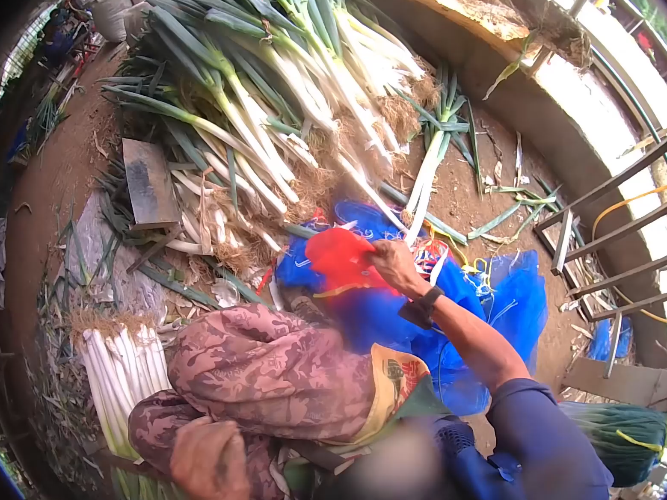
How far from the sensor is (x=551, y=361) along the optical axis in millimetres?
696

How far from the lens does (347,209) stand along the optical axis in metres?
0.734

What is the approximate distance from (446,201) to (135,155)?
0.971m

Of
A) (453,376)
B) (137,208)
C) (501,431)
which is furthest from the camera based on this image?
(453,376)

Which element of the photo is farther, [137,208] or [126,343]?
[137,208]

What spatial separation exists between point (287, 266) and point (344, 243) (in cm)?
22.5

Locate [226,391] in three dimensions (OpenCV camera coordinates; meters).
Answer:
(-0.130, 0.170, 0.265)

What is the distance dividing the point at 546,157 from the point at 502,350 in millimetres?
897

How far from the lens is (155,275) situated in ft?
2.567

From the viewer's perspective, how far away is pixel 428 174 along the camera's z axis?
75.8cm

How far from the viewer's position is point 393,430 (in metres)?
0.327

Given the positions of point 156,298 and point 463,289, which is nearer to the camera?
point 463,289

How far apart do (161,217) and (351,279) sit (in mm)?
555

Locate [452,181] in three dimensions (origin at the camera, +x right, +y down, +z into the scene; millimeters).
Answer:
(389, -228, 783)

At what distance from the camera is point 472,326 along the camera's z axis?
1.209ft

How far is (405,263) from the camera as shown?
0.482m

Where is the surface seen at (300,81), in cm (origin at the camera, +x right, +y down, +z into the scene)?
(-8.2, -40.7, 53.9)

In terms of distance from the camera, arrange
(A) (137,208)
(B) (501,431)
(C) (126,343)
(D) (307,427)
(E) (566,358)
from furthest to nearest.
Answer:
1. (E) (566,358)
2. (A) (137,208)
3. (C) (126,343)
4. (D) (307,427)
5. (B) (501,431)

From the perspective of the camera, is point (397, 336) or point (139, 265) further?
point (139, 265)

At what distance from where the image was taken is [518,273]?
722mm

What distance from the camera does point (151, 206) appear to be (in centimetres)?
58.9

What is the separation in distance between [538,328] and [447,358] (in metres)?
0.373

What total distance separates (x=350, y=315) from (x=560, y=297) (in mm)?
838
